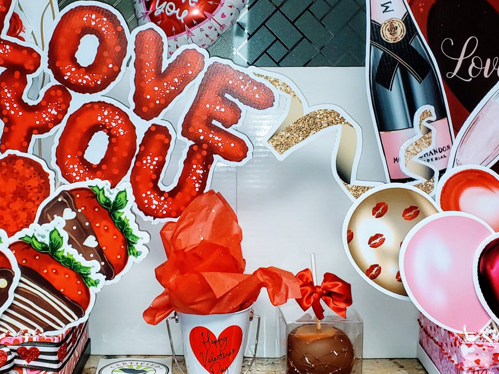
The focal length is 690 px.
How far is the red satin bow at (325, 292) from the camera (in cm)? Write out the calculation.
Edges: (295, 298), (351, 298)
Real size ≈ 7.8 cm
Size in the image = 351 − 295 = 56 px
Distance = focal length × real size / size in the image = 690 × 7.8 / 56 = 96.1 cm
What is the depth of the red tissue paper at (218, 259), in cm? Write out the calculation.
Edges: (157, 279), (298, 279)
Real size ≈ 19.2 cm
Size in the image = 298 − 157 = 141 px
Distance = focal length × real size / size in the image = 690 × 19.2 / 141 = 94.0 cm
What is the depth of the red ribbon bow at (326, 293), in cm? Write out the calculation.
Edges: (295, 298), (351, 298)
Real size ≈ 7.8 cm
Size in the image = 351 − 295 = 56 px
Distance = focal length × real size / size in the image = 690 × 7.8 / 56 = 96.1 cm
